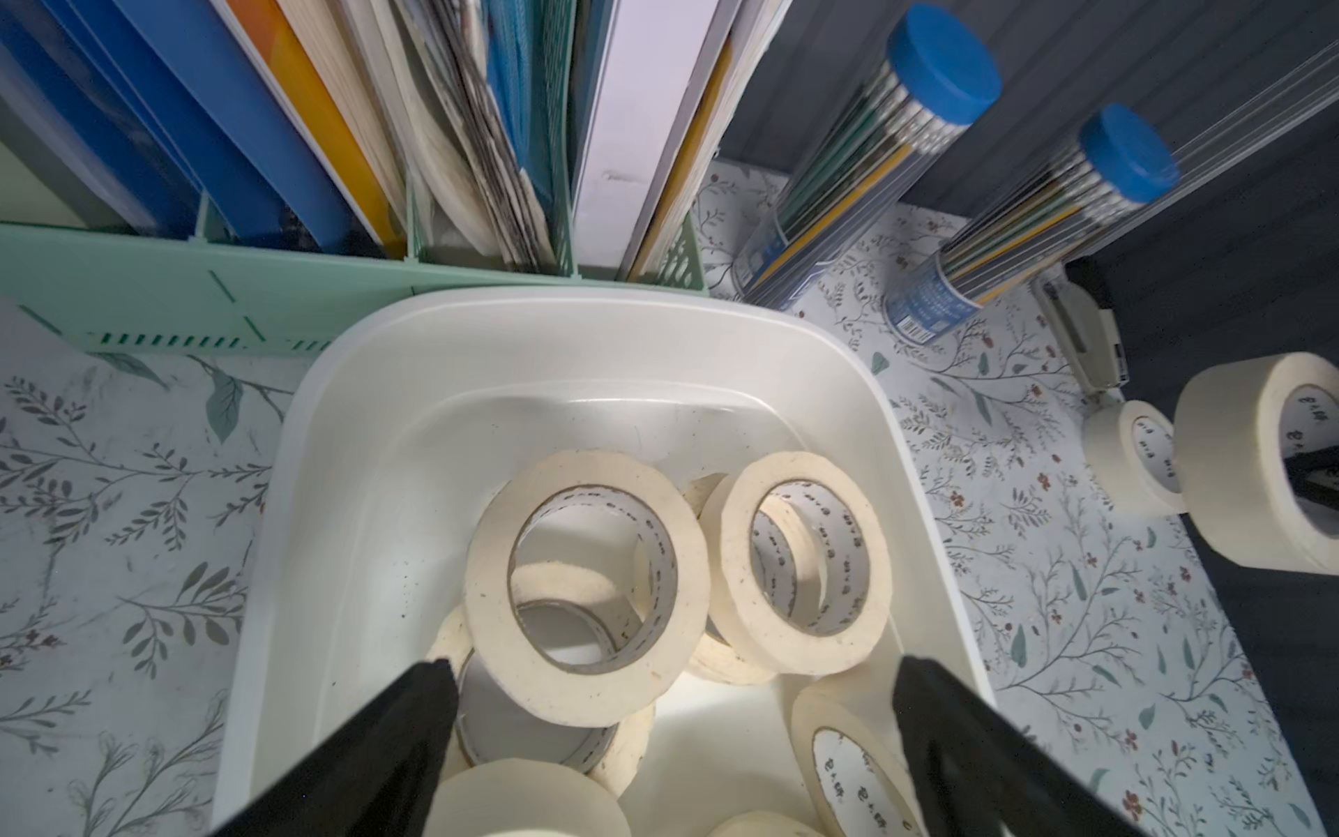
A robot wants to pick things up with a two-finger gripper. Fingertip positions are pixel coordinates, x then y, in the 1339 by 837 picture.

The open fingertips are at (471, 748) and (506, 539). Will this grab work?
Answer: No

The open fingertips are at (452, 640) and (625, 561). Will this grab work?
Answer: Yes

